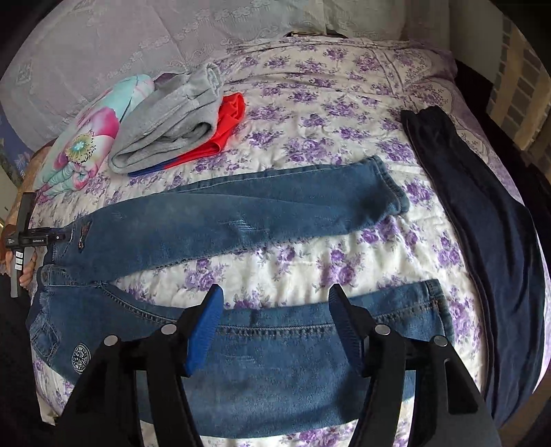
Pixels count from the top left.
What depth would a depth sensor at the camera report for the point at (199,154)? Use millimetres. Reply in plain English. Its depth is about 341 millimeters.
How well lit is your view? Fairly well lit, with darker edges.
Given the purple-flowered bedspread near (344,113) and the point at (143,117), return the one closer to the camera. Reply in plain English. I'd say the point at (143,117).
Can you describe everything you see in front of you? I'm looking down at a bed covered with a white spread printed with purple flowers, where a pair of blue denim trousers lies stretched out. Behind the trousers are folded grey, red and blue fabric and a colourful floral cushion or cloth, and a long dark cloth hangs along the right side. My two dark gripper fingers reach in from the bottom, and another gripper-like device shows at the left edge with a hand near it.
Estimate how far from the lens the point at (313,185) is. Use millimetres. Reply in plain English. About 266 millimeters from the camera.
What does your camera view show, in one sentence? It shows a pair of blue jeans laid out on a purple-and-white floral bed, with some folded clothing behind them and my gripper in the foreground.
From the camera, how far is the point at (433,229)? Use millimetres. Reply in plain English. It's roughly 228 millimeters from the lens.
